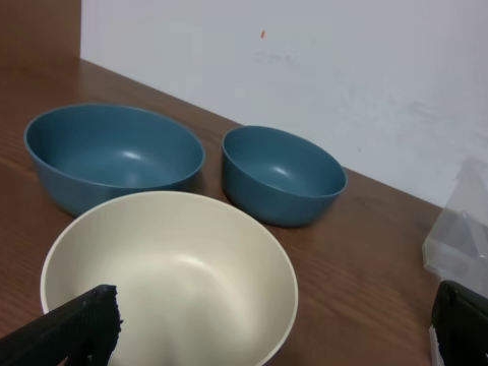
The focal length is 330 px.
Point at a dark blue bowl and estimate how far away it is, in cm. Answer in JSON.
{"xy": [112, 151], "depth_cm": 40.2}
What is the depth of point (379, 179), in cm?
60.5
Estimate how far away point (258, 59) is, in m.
0.565
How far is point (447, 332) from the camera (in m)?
0.077
